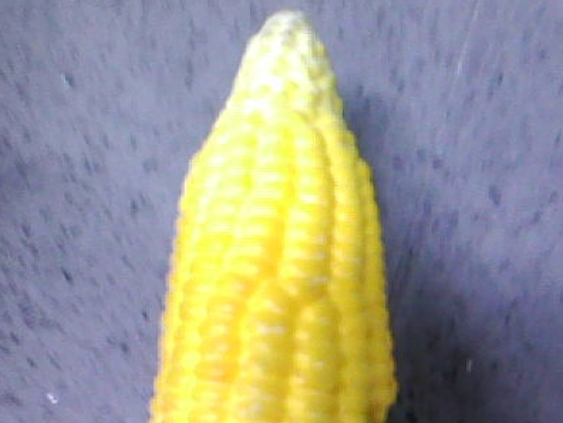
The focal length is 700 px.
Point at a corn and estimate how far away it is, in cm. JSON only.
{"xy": [275, 393], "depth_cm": 10.2}
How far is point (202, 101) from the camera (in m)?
0.208
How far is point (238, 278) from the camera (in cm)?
11.1
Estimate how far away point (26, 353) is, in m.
0.193
